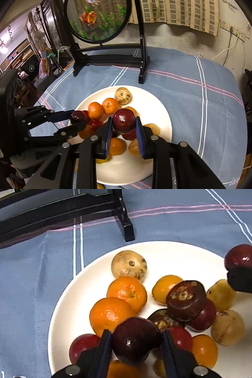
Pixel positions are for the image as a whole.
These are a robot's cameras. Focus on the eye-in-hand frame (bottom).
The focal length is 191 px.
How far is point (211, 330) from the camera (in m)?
0.206
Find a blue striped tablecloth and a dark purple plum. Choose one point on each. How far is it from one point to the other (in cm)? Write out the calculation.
Blue striped tablecloth: at (5, 287), depth ≈ 25.6 cm
Dark purple plum: at (136, 344), depth ≈ 10.8 cm
Gap in the image plane ≈ 21.1 cm
Depth gap = 25.6 − 10.8 = 14.8 cm
Total distance = √(gap in the image plane² + depth gap²) = √(21.1² + 14.8²) = 25.8 cm
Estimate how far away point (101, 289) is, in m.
0.238
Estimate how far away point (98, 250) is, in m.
0.306
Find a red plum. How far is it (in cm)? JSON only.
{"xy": [243, 257], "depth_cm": 12.0}
